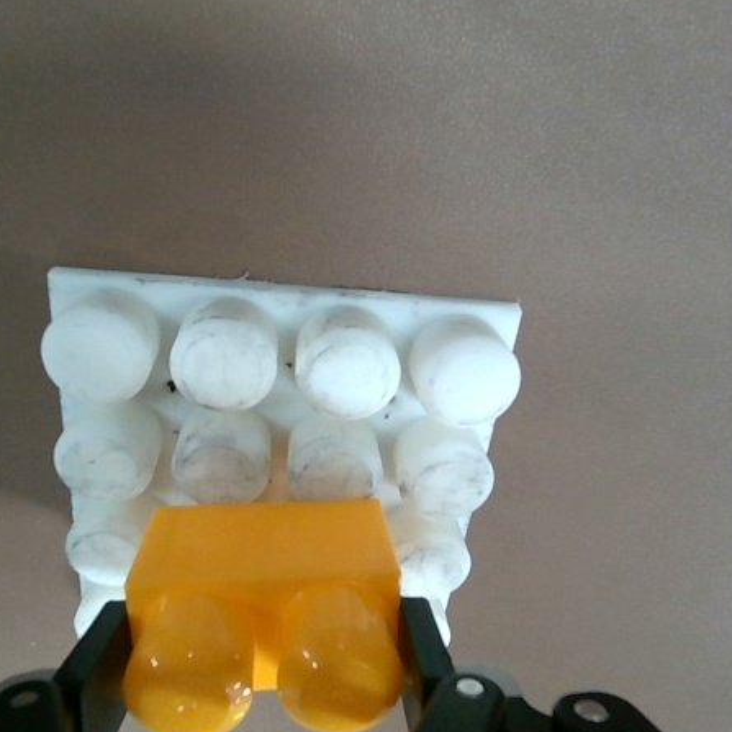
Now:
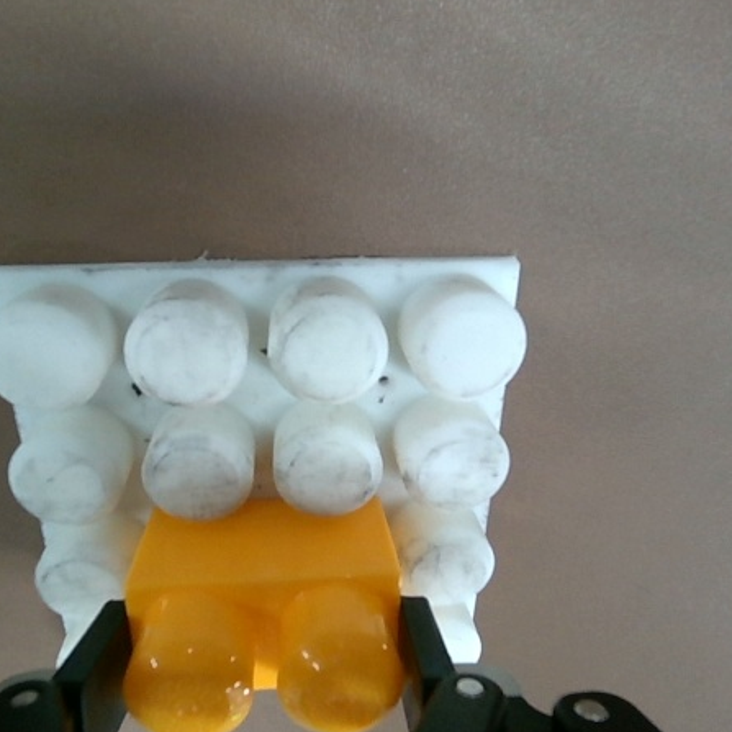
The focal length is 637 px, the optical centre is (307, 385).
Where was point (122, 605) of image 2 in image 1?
on the gripper
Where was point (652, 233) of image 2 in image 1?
[638, 265]
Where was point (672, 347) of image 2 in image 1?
[652, 366]
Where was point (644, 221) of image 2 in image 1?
[631, 255]
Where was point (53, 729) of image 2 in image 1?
on the gripper
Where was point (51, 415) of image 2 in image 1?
[96, 406]
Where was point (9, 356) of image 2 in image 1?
[68, 354]
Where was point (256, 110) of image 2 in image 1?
[288, 145]
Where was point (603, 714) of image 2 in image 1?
on the gripper
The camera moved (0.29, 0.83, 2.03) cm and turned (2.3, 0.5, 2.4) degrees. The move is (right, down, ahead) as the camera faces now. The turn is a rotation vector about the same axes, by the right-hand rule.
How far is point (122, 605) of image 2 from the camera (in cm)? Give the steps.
In image 1: it moves with the camera, so can't triangulate
Depth by eye ≈ 15.5 cm
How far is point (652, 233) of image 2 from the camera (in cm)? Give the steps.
In image 1: (638, 265)
Lens distortion: small
With the camera's turn undone = (638, 265) rotated by (-2.3, -0.5, -2.4) degrees = (624, 278)
Shift in y = 278 - 233 = 45 px
Pixels from centre = 278 - 385 = -107 px
Depth = (focal length · move down - pixels from centre · move ahead) / shift = (637 · 0.83 - (-107) · 2.03) / 45 = (528.71 - (-217.21)) / 45 = 745.92 / 45 = 16.6 cm
